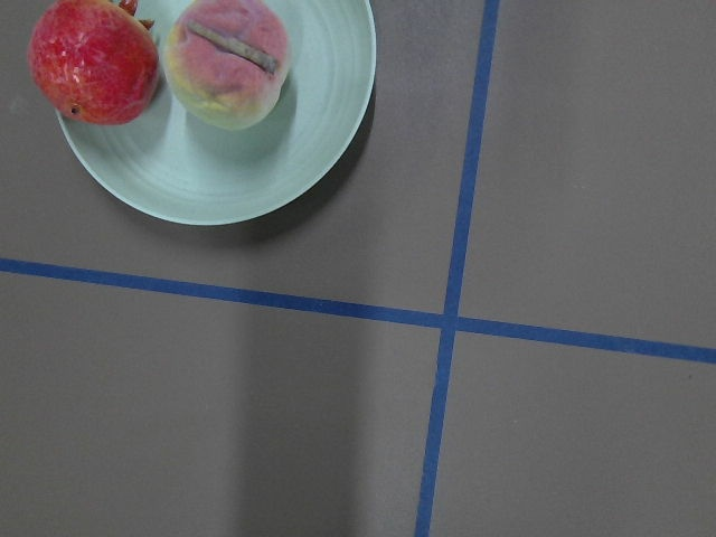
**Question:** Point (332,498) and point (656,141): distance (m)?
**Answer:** Looks like 0.34 m.

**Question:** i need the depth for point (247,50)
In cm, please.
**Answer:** The depth is 31 cm.

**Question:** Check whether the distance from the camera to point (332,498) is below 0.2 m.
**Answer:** No.

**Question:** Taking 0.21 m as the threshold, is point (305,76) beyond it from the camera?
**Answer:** Yes.

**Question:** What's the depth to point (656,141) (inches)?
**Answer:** Its depth is about 14 in.

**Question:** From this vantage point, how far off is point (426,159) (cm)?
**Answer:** Point (426,159) sits about 37 cm away.

